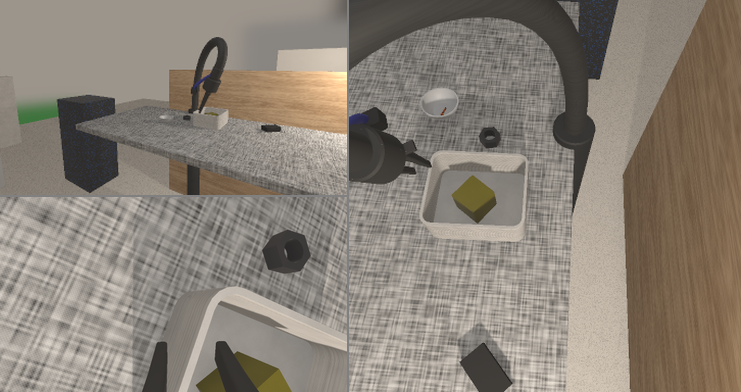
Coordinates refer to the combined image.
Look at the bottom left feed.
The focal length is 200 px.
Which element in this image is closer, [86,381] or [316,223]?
[86,381]

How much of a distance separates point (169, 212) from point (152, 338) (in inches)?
4.70

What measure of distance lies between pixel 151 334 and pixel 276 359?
139 millimetres

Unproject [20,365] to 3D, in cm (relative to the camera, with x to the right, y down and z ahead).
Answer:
(-11.7, 5.5, 15.3)

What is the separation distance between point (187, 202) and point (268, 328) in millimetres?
153

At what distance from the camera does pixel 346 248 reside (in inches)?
9.87

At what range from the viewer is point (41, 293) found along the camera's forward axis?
158 millimetres

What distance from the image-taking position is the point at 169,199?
18.9 cm

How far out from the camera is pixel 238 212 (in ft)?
0.687

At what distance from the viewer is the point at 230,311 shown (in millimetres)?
200

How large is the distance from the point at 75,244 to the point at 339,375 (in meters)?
0.276

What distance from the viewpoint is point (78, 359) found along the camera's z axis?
0.164 meters

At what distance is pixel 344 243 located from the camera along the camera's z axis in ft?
0.822

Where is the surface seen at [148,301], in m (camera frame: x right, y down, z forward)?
(-0.022, 0.007, 0.181)

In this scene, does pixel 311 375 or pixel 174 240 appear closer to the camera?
pixel 174 240

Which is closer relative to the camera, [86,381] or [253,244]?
[86,381]

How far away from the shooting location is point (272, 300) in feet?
0.715
